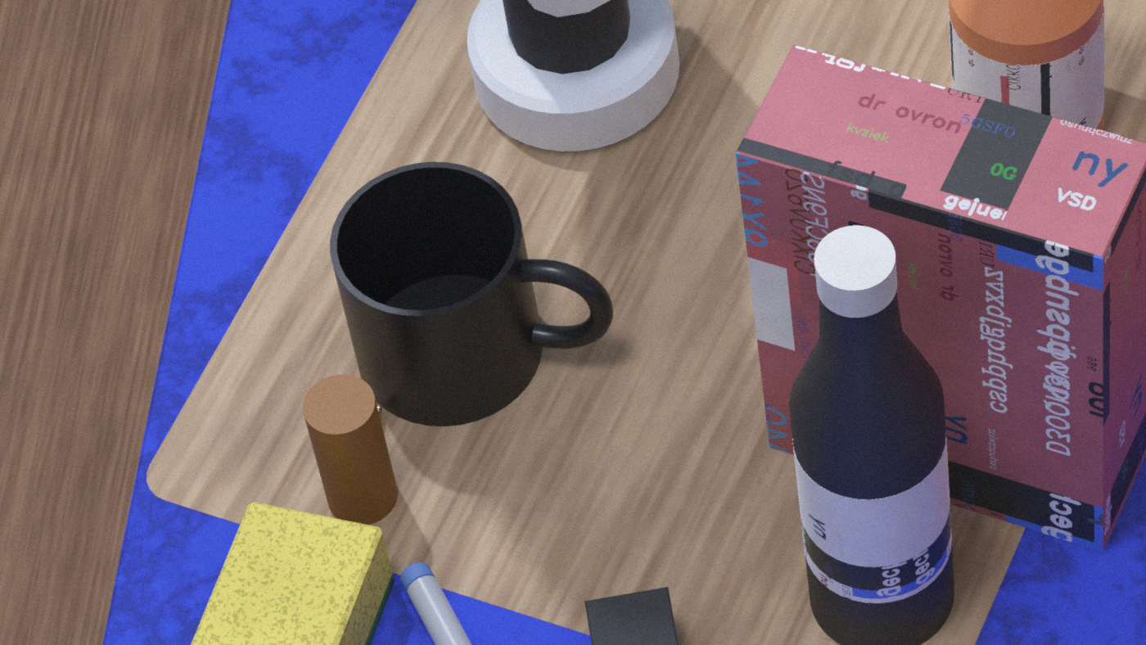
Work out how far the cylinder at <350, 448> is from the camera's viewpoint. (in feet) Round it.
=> 6 ft.
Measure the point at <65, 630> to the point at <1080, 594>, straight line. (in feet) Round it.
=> Estimated: 4 ft.
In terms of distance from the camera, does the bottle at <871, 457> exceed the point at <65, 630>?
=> No.
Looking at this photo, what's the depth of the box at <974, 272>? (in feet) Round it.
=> Roughly 5 ft.
